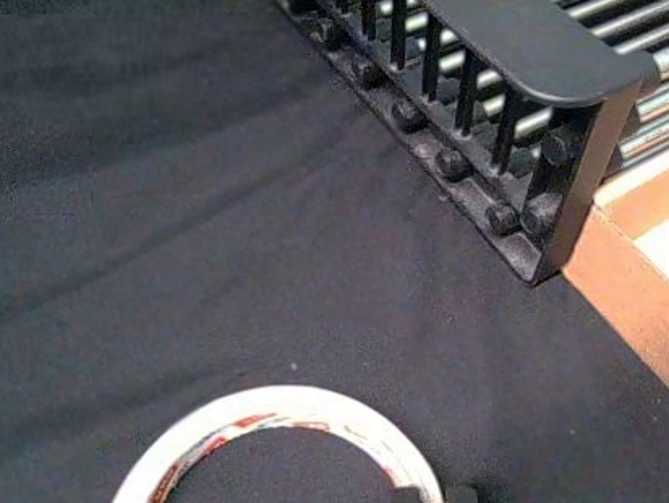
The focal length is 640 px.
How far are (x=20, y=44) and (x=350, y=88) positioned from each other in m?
0.159

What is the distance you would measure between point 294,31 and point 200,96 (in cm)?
6.0

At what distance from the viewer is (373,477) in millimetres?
182

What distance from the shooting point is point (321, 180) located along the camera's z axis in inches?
10.17

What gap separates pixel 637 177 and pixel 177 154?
0.177 m

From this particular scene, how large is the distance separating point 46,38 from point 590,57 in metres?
0.266

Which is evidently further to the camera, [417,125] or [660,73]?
[417,125]

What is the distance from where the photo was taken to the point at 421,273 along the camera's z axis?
22.7 centimetres

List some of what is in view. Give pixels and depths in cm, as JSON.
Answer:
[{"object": "black box", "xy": [488, 8], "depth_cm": 17.4}, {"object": "counter", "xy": [85, 156], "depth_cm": 27.5}, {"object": "white tape", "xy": [276, 399], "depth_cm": 19.1}]

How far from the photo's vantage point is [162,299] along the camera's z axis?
0.228 meters

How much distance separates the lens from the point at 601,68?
157 millimetres

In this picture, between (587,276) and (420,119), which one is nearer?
(587,276)

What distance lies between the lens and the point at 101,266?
0.239 m

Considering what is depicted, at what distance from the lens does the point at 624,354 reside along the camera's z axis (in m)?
0.201

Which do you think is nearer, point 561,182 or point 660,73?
point 660,73

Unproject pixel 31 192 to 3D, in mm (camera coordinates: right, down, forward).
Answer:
(-117, -22, 265)

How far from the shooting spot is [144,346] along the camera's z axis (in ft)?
0.712

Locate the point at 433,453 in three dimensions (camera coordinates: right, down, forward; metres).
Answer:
(0.030, 0.061, 0.186)
